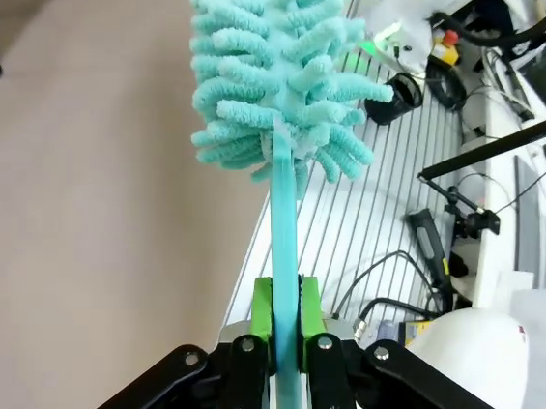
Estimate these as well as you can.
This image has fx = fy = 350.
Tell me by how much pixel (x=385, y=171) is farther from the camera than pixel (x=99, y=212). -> 37.3 cm.
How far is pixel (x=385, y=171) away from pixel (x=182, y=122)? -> 47.1 cm.
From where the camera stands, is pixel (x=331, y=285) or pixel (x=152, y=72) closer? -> Pixel (x=152, y=72).
